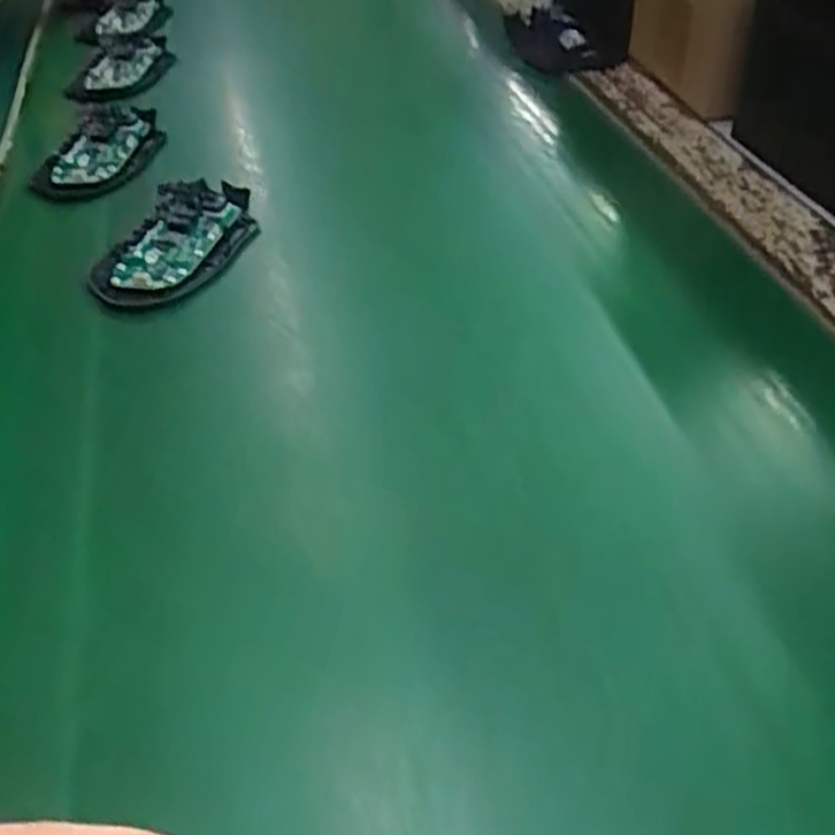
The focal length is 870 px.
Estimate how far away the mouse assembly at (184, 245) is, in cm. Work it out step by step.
Opposite edges: (230, 184), (113, 309)
True size: about 10.0 cm
Size in the image = sqrt((230 - 113)^2 + (309 - 184)^2) = 171 px
Depth = focal length * true size / size in the image = 870 * 10.0 / 171 = 50.9 cm
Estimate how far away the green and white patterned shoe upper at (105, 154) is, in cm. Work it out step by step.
Opposite edges: (151, 108), (64, 202)
True size: about 9.1 cm
Size in the image = sqrt((151 - 64)^2 + (202 - 108)^2) = 128 px
Depth = focal length * true size / size in the image = 870 * 9.1 / 128 = 61.9 cm
